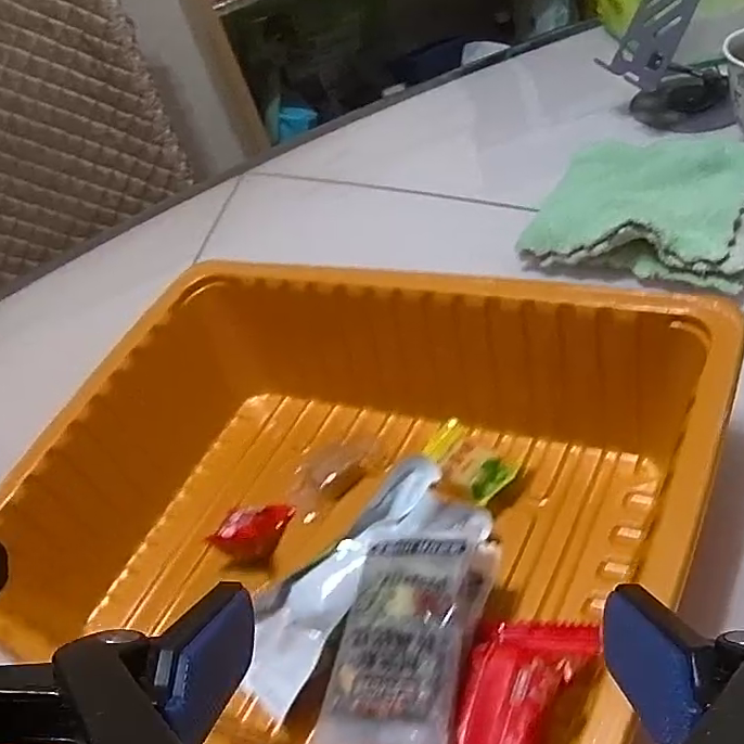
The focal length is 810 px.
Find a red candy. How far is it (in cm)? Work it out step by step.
Position in the image: (249, 528)
Opposite edges: (232, 566), (261, 505)
Size in the image = √((261 - 232)² + (566 - 505)²) = 68 px
Physical size ≈ 2.9 cm
Depth = focal length · physical size / size in the image = 810 · 2.9 / 68 = 34.5 cm
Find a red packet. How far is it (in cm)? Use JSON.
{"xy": [518, 685], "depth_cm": 23.5}
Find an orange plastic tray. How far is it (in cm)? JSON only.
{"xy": [345, 306], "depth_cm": 35.3}
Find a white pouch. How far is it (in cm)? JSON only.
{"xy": [323, 588], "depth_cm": 28.8}
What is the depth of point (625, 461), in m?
0.322
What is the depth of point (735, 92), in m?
0.426
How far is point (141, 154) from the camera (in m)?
1.105
